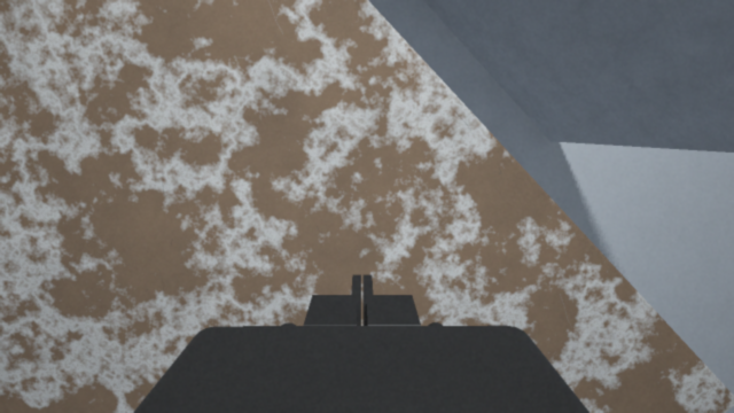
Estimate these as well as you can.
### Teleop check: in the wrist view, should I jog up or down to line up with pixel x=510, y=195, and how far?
up: 1.3 centimeters

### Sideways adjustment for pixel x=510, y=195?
right: 9.9 centimeters

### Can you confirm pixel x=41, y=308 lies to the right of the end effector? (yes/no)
no

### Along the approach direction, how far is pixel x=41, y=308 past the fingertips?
11.9 centimeters

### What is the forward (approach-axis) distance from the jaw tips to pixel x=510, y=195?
12.4 centimeters

